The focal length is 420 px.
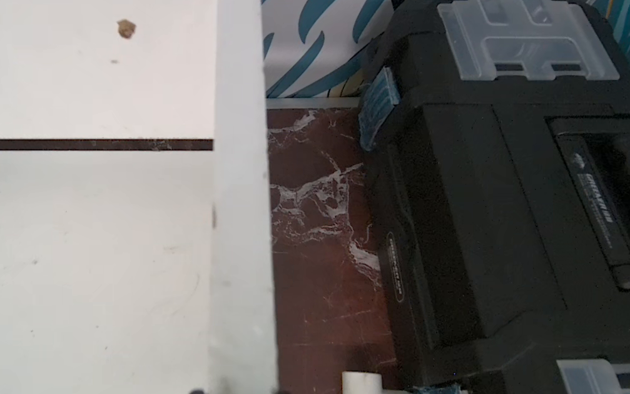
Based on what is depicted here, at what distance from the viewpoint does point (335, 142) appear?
0.53m

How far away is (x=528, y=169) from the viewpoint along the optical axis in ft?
1.08

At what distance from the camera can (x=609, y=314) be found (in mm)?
291

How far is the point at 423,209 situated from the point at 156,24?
0.913 feet

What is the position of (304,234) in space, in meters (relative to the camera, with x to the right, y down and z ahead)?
(-0.015, 0.037, 0.474)

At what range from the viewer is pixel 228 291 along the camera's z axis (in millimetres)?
75

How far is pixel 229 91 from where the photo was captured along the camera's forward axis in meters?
0.09

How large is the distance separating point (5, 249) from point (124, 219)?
2.03 inches

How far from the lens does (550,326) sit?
0.28m

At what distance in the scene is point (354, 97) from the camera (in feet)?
1.89

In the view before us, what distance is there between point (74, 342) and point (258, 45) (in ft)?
0.44

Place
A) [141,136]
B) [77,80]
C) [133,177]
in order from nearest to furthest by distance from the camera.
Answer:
[77,80]
[141,136]
[133,177]

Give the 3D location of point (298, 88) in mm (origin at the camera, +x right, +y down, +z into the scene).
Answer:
(-26, -136, 561)

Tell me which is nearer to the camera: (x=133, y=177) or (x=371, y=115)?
(x=133, y=177)

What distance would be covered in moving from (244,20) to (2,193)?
15.1cm

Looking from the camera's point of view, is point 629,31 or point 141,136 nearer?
point 141,136

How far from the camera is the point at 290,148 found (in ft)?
1.70

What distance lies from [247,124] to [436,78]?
0.30m

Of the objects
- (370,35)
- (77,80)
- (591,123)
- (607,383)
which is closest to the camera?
(77,80)

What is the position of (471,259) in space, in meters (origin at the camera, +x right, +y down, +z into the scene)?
(0.100, 0.037, 0.304)

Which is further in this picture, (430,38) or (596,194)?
(430,38)

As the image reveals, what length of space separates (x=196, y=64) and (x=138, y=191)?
0.07 metres

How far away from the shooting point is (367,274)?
1.533 ft
